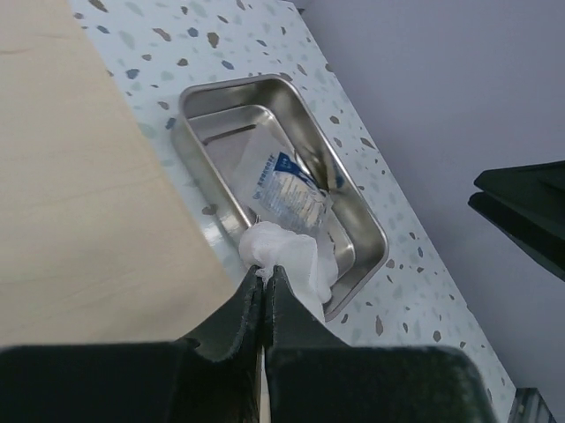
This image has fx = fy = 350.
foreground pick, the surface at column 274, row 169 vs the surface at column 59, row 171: the surface at column 59, row 171
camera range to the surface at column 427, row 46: 48.7 centimeters
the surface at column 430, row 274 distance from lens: 49.8 centimeters
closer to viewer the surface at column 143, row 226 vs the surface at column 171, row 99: the surface at column 143, row 226
